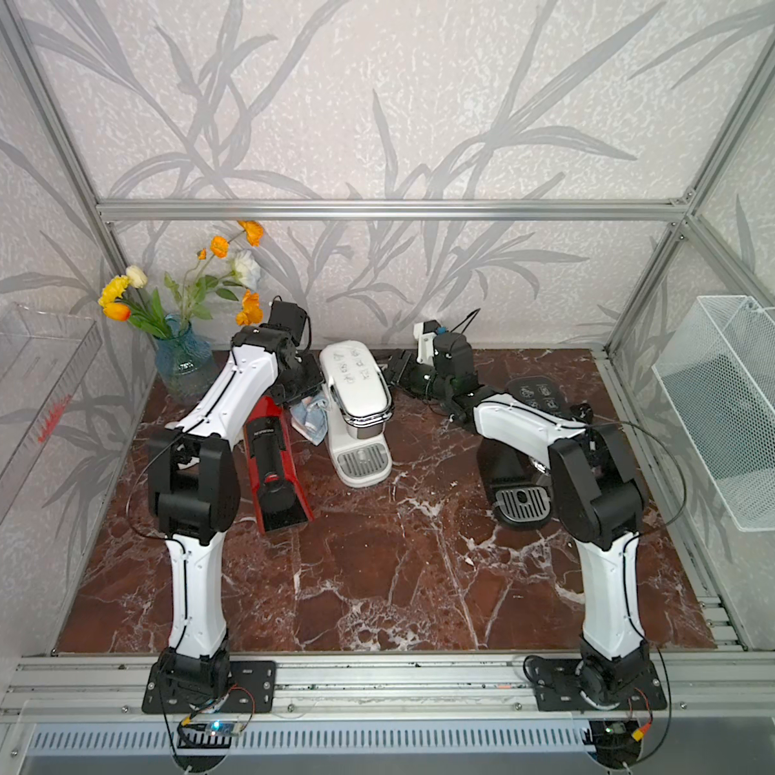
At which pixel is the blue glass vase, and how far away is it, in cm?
(177, 356), 105.1 cm
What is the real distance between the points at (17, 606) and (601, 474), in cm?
92.6
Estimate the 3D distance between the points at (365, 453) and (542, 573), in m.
0.406
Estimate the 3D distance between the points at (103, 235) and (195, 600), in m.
0.769
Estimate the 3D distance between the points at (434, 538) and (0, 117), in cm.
101.3
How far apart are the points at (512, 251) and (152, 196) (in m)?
0.770
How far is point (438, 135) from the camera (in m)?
0.879
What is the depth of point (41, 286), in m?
0.837
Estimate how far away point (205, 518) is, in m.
0.559
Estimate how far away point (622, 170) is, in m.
0.927
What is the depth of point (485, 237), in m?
1.046
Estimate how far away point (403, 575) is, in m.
0.868
